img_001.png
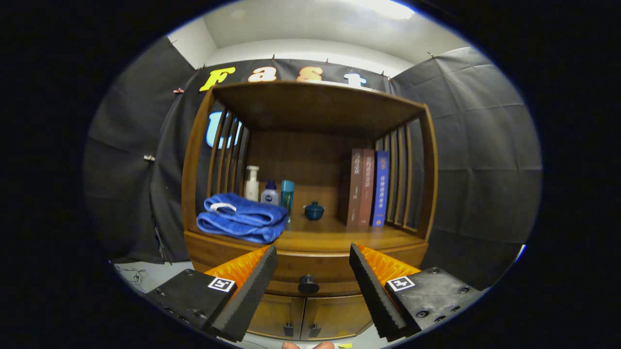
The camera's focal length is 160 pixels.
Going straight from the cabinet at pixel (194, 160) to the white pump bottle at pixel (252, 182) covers 22.4 centimetres.
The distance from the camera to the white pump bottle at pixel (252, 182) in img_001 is 47.4 centimetres.
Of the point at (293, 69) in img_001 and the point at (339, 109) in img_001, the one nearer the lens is the point at (339, 109) in img_001.
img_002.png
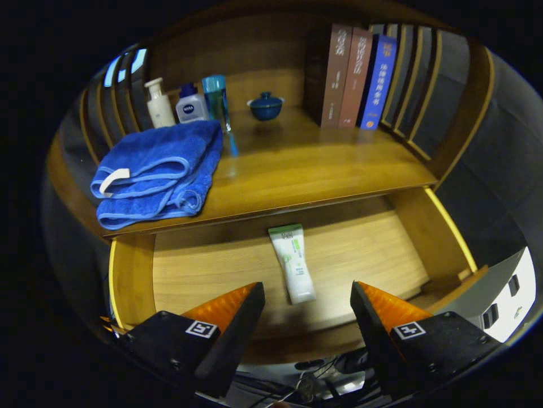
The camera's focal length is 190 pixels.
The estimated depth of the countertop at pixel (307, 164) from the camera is 24.7 centimetres.
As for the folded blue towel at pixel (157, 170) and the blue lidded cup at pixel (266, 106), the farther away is the blue lidded cup.
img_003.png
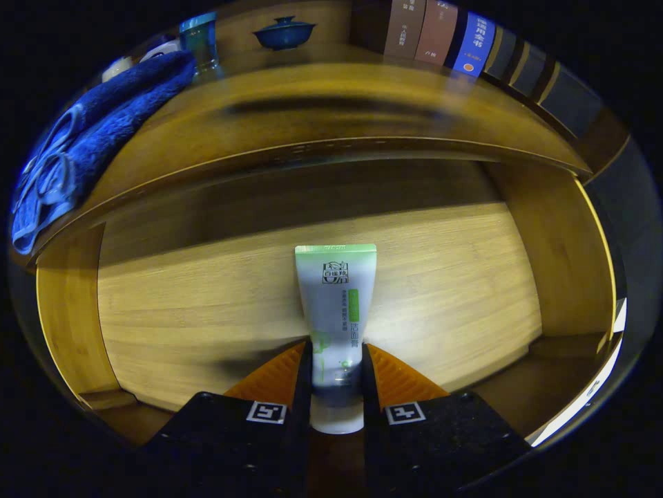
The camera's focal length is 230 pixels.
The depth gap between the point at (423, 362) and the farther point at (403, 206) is 3.9 centimetres.
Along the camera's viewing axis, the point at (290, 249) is 16.6 centimetres out.
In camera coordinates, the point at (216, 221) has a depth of 17.4 centimetres.
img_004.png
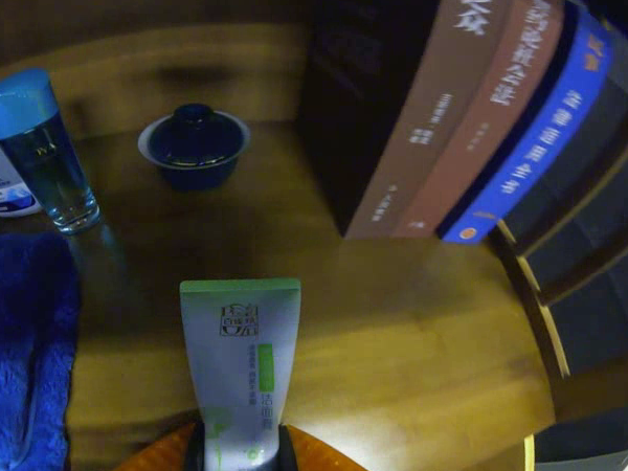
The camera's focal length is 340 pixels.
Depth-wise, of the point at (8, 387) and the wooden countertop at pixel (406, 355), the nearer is the point at (8, 387).
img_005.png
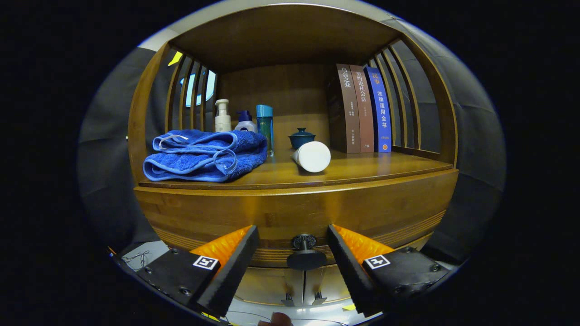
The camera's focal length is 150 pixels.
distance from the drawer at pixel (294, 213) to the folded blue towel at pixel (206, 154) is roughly 13.0 centimetres
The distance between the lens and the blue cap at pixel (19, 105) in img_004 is 10.6 centimetres.
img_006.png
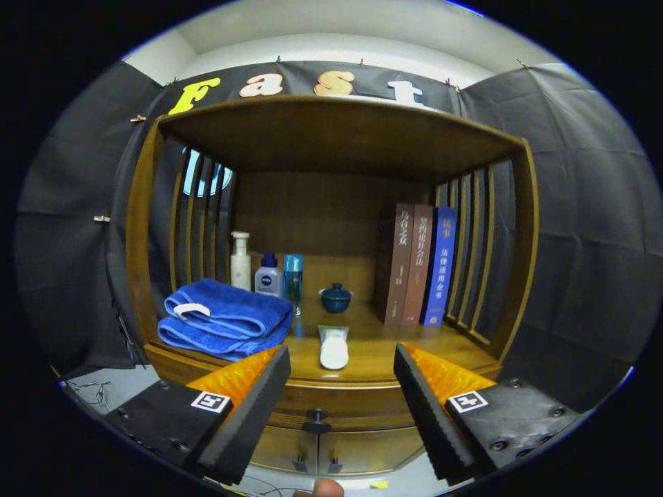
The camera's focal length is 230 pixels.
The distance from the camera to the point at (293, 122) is 26.7 centimetres.
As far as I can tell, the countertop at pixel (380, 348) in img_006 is 31.4 centimetres from the camera.
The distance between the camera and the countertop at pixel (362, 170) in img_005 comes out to 17.4 centimetres.
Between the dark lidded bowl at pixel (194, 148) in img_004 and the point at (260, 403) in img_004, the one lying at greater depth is the dark lidded bowl at pixel (194, 148) in img_004.
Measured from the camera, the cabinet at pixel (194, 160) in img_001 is 26.5 centimetres away.
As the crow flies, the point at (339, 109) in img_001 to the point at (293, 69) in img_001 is 105.1 centimetres.
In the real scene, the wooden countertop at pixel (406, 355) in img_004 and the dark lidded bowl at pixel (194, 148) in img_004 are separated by 19.9 centimetres, point to point.
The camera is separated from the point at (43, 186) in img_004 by 15.5 centimetres.
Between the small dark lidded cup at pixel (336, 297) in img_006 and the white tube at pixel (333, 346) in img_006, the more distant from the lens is the small dark lidded cup.
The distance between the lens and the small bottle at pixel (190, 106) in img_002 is 28.7 centimetres.
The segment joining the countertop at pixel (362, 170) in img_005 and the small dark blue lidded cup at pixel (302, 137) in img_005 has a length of 21.7 centimetres.
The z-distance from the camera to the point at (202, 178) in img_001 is 85.6 centimetres.
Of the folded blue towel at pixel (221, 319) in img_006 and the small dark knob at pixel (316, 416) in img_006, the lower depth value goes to the small dark knob.
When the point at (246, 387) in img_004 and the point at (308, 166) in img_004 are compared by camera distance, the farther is the point at (308, 166) in img_004.
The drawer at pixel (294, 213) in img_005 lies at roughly 13.4 centimetres from the camera.
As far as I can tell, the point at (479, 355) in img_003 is 13.9 centimetres from the camera.
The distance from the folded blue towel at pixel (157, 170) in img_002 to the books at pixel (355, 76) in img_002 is 33.4 centimetres.
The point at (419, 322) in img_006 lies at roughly 41.7 centimetres from the camera.
